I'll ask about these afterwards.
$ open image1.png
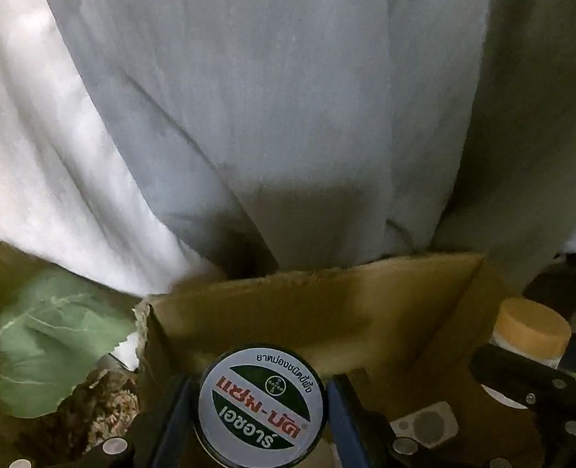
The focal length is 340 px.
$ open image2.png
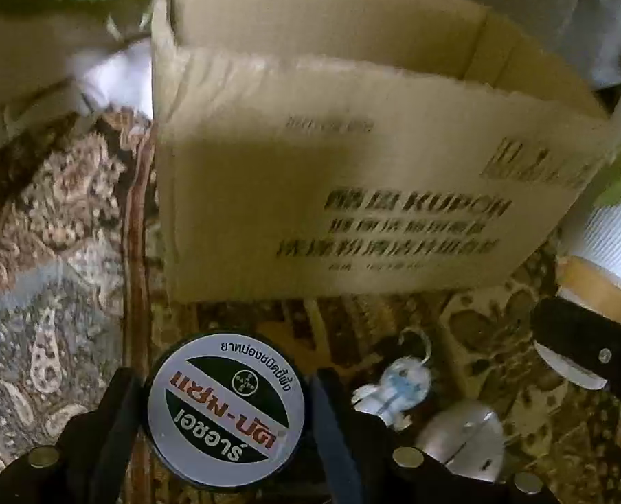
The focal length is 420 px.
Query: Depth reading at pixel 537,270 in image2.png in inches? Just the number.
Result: 12.5
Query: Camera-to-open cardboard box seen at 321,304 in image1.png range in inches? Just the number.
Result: 8.0
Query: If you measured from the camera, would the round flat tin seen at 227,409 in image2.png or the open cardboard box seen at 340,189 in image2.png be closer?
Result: round flat tin
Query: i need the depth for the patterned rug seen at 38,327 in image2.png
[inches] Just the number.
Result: 7.6
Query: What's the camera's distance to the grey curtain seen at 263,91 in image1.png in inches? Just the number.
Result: 4.4
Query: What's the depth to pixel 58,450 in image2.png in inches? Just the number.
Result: 2.6
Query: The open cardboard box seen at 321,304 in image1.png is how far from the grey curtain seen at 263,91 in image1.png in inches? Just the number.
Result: 5.3
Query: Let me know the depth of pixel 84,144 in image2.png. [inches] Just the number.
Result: 11.2
